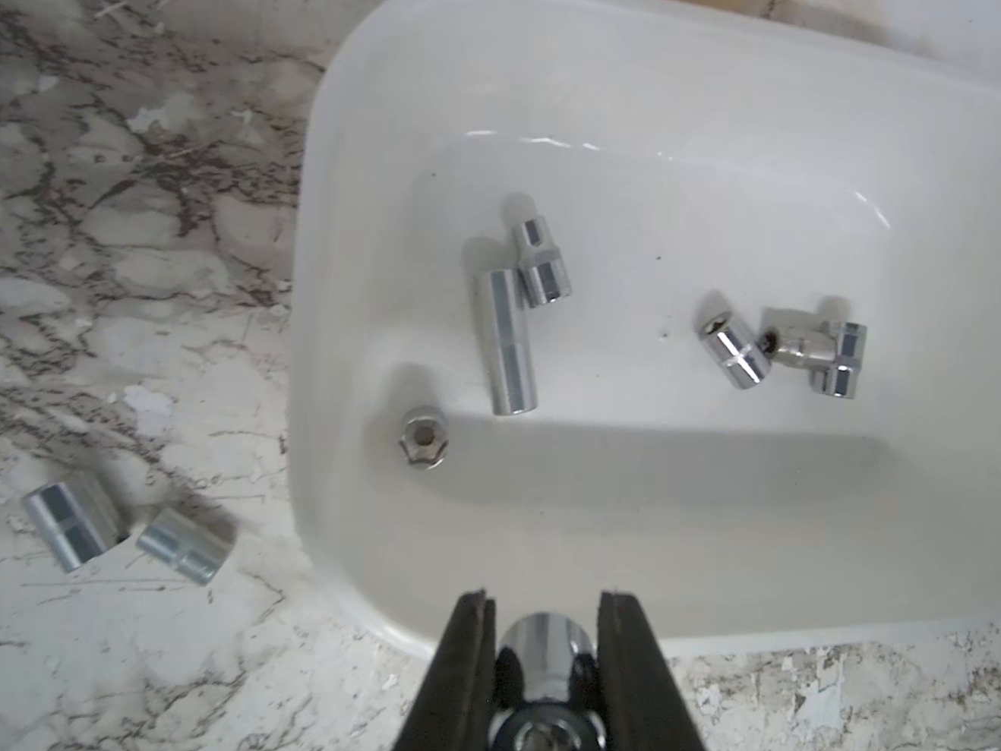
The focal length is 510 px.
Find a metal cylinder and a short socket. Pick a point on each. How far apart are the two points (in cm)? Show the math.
Metal cylinder: at (500, 291), depth ≈ 18.1 cm
Short socket: at (541, 262), depth ≈ 18.2 cm
Offset across the image ≈ 1.7 cm
Depth offset = 18.2 − 18.1 = 0.1 cm
Total distance = √(offset across the image² + depth offset²) = √(1.7² + 0.1²) = 1.7 cm
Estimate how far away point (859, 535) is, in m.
0.20
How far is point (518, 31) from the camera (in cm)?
14.3
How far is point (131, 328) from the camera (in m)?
0.17
